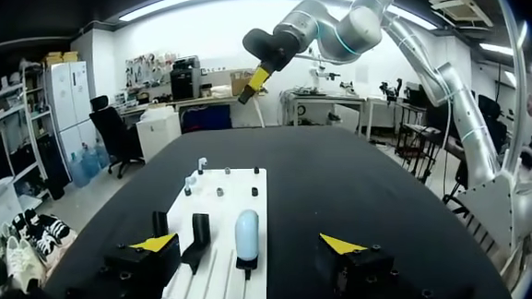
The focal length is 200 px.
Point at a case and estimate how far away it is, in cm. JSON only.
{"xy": [246, 235], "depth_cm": 17.8}
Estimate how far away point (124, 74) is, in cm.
286.5
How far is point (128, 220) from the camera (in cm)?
28.3
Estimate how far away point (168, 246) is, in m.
0.09
